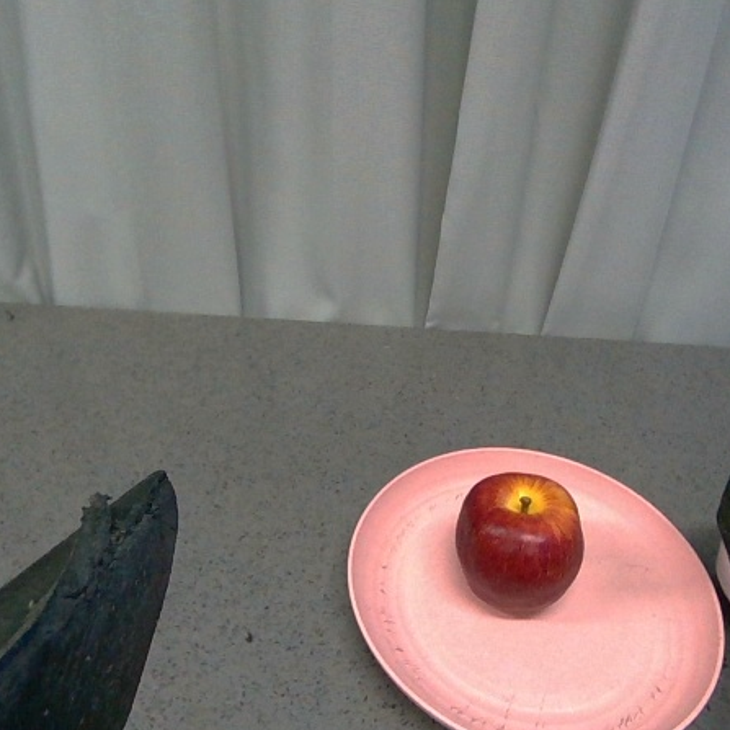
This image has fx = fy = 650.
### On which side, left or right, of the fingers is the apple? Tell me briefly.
right

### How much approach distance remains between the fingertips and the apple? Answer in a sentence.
I'd say 19.3 cm.

